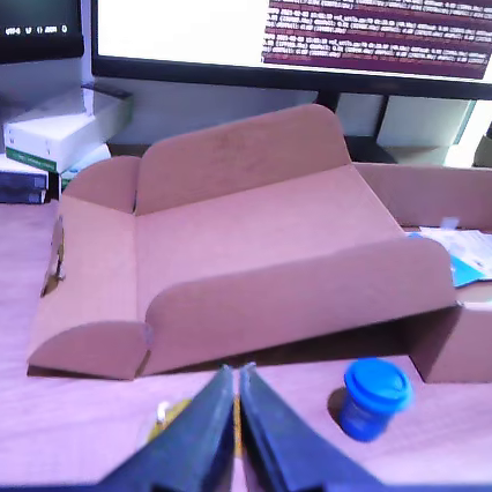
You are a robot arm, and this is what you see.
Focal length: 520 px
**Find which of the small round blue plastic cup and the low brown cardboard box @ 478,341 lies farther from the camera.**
low brown cardboard box

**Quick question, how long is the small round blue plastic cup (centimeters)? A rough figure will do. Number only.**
5

